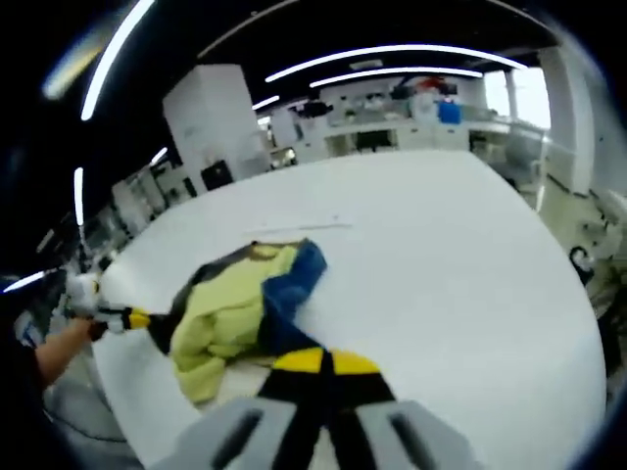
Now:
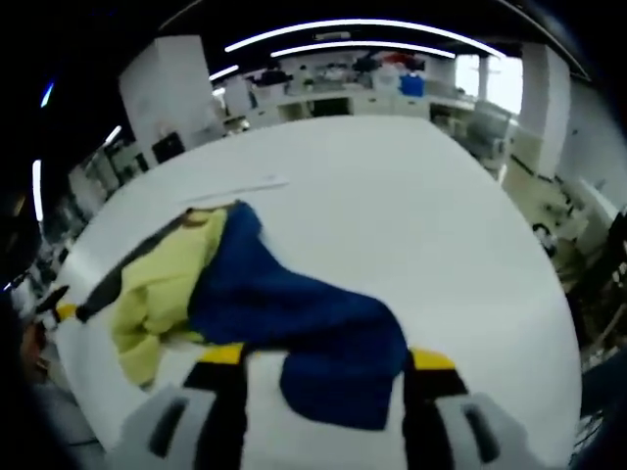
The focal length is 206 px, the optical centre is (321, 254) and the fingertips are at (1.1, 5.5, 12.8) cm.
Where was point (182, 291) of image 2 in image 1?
[254, 318]
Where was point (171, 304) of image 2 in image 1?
[242, 329]
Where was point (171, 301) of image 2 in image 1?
[243, 327]
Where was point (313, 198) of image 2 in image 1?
[376, 239]
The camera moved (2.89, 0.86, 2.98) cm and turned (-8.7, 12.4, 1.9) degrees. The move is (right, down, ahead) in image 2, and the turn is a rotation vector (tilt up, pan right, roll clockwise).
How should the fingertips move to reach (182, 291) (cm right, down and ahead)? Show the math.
Match in image 1: (254, 318)
Lens distortion: too large to triangulate
Depth ≈ 17.3 cm
Right of the camera ≈ -14.2 cm
Down from the camera ≈ 3.7 cm
Offset = (right, down, depth) - fingertips = (-14.2, 3.7, 17.3) - (1.1, 5.5, 12.8) = (-15.3, -1.8, 4.5) cm
Between the fingers? no
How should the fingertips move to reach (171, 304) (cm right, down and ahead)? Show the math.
Match in image 1: (242, 329)
Lens distortion: too large to triangulate
Depth ≈ 16.4 cm
Right of the camera ≈ -15.2 cm
Down from the camera ≈ 5.0 cm
Offset = (right, down, depth) - fingertips = (-15.2, 5.0, 16.4) - (1.1, 5.5, 12.8) = (-16.3, -0.5, 3.6) cm
Between the fingers? no
